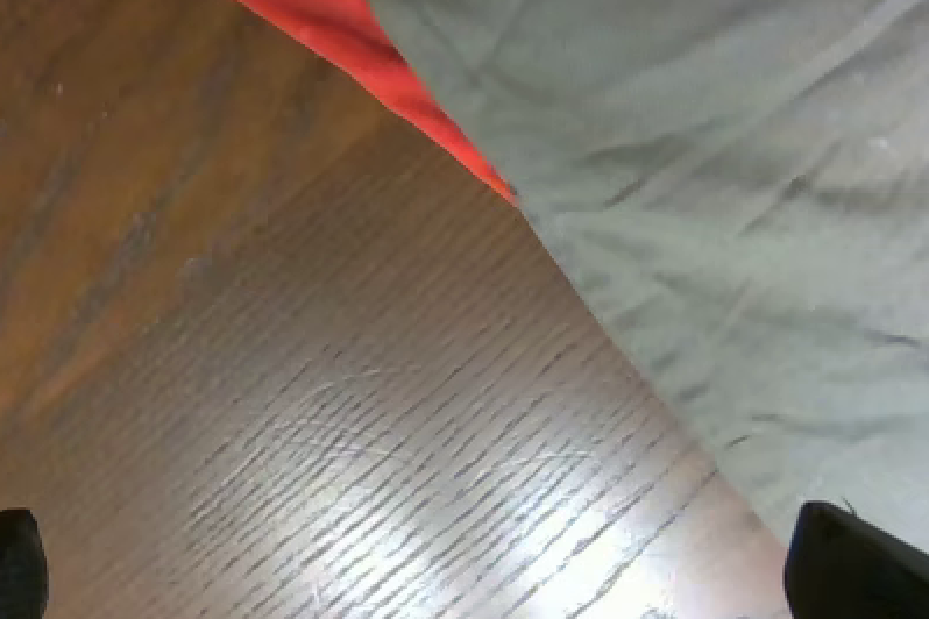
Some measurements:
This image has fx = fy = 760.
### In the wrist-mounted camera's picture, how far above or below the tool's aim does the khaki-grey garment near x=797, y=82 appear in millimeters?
up: 40

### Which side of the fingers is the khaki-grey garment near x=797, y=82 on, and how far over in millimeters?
right: 99

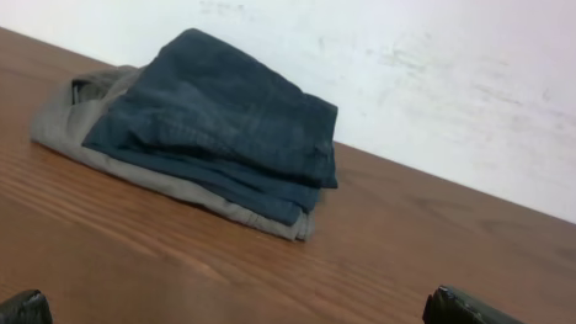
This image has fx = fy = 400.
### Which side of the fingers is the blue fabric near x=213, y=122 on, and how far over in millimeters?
left: 25

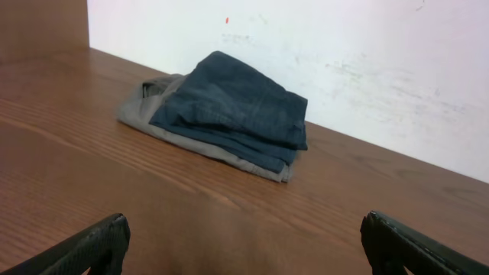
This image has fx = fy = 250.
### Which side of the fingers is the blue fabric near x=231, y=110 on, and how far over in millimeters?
left: 23

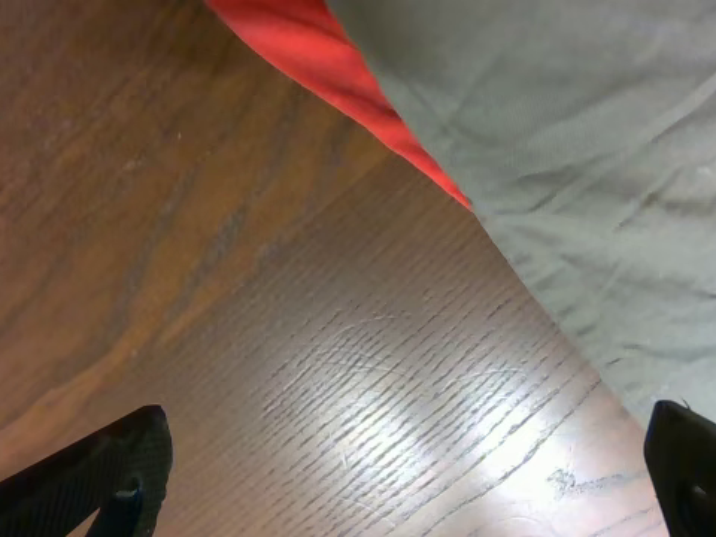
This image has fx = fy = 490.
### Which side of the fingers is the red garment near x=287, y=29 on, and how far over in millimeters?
left: 45

